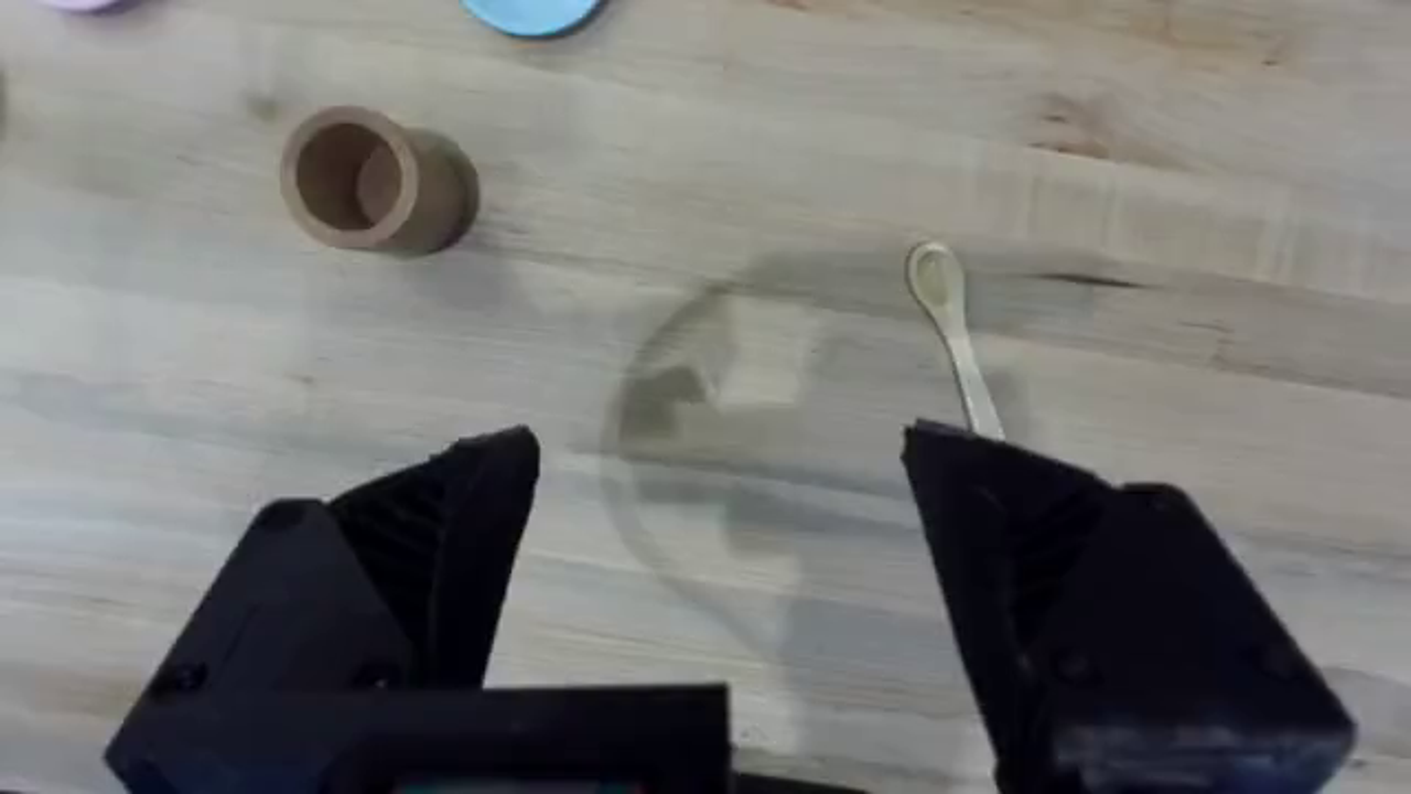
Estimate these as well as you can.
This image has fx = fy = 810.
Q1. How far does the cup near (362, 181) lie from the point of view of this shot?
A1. 39 centimetres.

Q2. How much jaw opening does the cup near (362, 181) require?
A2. 5 centimetres.

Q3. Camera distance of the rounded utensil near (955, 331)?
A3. 39 centimetres.

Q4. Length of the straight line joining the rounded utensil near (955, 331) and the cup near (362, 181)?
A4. 30 centimetres.

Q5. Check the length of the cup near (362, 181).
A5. 9 centimetres.

